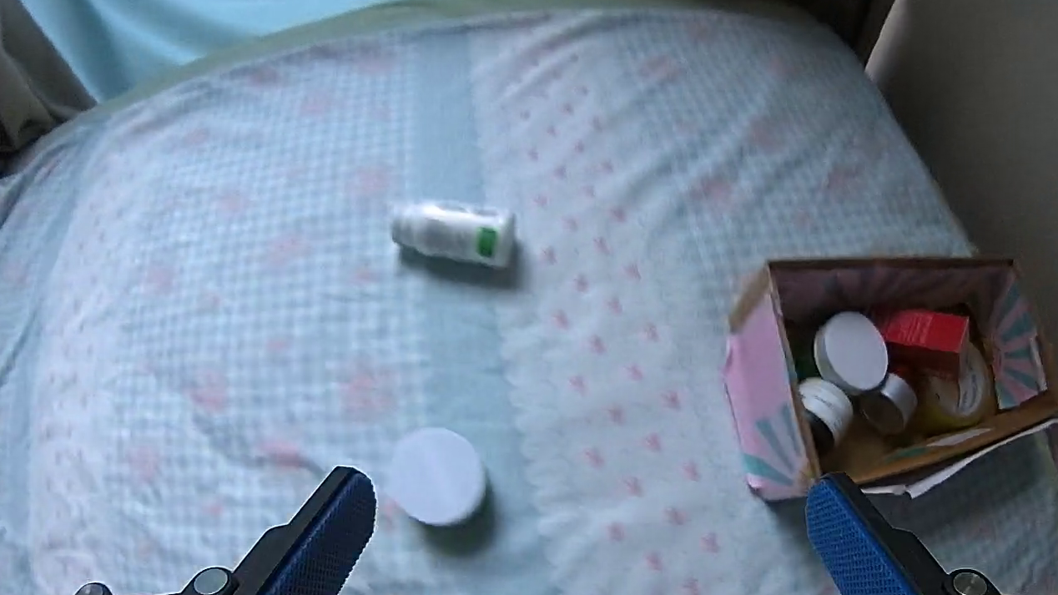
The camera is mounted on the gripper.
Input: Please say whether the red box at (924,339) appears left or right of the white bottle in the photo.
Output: right
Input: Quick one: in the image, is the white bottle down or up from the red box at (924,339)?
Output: up
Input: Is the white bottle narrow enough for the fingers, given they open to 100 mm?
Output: Yes
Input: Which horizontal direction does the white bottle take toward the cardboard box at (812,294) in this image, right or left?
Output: right
